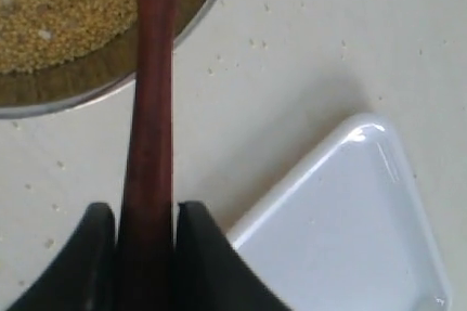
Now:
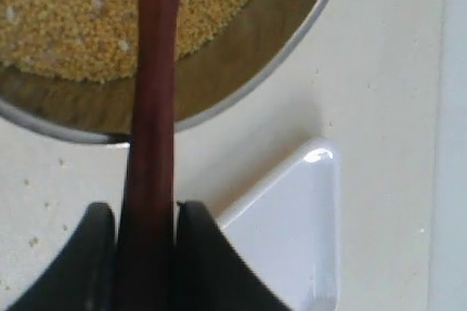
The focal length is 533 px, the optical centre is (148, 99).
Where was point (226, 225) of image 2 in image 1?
[264, 218]
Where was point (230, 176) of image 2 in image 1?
[261, 165]
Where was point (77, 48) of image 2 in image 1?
out of view
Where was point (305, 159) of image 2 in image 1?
[350, 139]
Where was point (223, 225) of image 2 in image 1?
[259, 218]
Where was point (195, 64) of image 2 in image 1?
[124, 42]
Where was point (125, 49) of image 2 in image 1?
[47, 38]
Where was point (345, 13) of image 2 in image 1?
out of view
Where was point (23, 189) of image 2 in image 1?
[27, 193]
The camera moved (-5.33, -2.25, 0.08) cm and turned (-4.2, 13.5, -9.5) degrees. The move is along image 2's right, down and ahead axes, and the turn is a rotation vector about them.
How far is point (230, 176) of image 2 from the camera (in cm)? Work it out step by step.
Match in image 1: (261, 165)
Lens distortion: small
Without the rotation = (261, 165) rotated by (4.2, -13.5, 9.5) degrees = (125, 132)
Parallax in x = 125 - 230 = -105 px
Pixels from centre = 125 - 148 = -23 px
Depth = (focal length * move right - pixels from centre * move ahead) / parallax = (533 * (-5.33) - (-23) * 0.08) / (-105) = (-2840.89 - (-1.84)) / (-105) = -2839.05 / (-105) = 27.0 cm
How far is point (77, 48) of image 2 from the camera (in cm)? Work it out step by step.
Match in image 1: out of view, so can't triangulate
Depth ~ 13.2 cm
